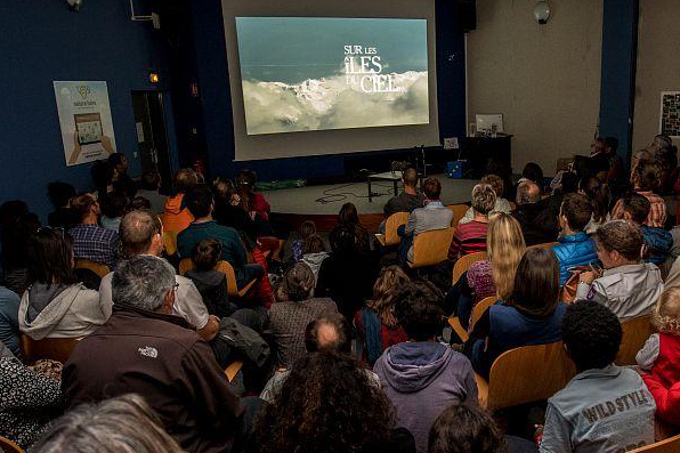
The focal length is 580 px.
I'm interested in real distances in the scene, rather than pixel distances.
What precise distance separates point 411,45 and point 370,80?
1.15 metres

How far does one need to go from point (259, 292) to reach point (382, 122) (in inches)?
303

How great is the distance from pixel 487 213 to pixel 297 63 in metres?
7.08

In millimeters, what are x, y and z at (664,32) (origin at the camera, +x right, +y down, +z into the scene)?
(5041, -3005, 8810)

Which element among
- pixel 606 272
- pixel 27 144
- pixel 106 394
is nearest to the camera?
pixel 106 394

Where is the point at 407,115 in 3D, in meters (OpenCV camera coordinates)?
(1.41, -2.25, 11.88)

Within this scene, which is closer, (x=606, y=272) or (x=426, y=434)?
(x=426, y=434)

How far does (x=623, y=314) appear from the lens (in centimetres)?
300

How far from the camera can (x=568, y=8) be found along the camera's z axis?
33.2 feet

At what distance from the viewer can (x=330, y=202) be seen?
9.67 m

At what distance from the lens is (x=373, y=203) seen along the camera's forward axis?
9.32 metres

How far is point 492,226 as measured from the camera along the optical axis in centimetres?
339

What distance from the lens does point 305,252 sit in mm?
4568

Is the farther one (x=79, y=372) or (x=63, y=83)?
(x=63, y=83)

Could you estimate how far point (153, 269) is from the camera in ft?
7.56

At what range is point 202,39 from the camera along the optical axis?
10.3 meters

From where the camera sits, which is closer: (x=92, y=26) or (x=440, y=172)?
(x=92, y=26)

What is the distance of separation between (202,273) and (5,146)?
3443 mm

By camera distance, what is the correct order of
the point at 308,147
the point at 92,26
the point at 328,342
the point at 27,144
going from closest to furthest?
the point at 328,342, the point at 27,144, the point at 92,26, the point at 308,147

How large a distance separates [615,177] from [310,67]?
5875 mm

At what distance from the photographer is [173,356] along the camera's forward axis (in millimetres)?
2067

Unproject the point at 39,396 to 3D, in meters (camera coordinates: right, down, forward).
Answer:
(-1.10, 0.63, 2.20)

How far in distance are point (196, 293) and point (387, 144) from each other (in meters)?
9.14
